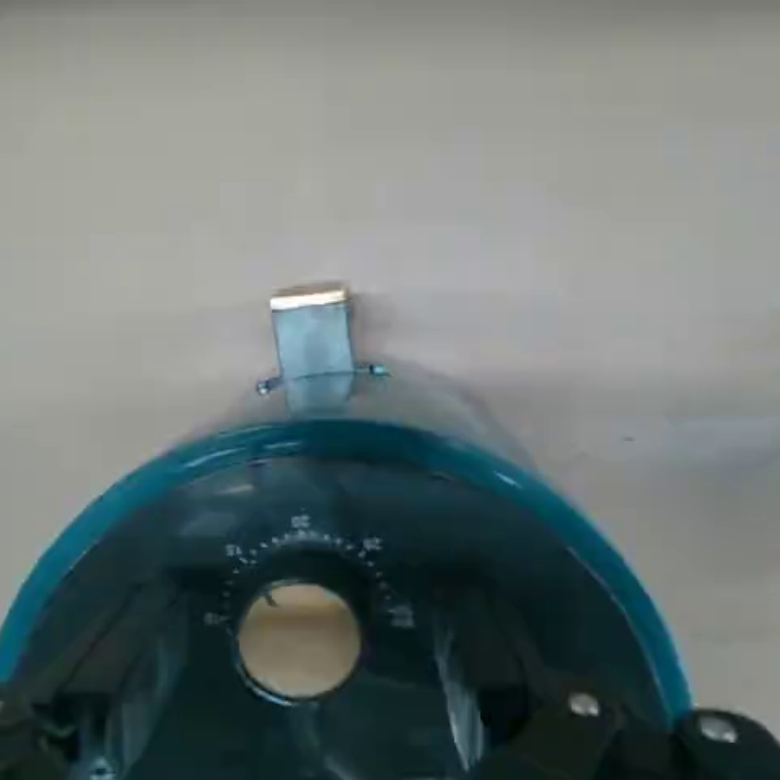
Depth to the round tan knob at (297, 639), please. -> Looks like 15.3 cm.
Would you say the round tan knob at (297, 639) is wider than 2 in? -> no
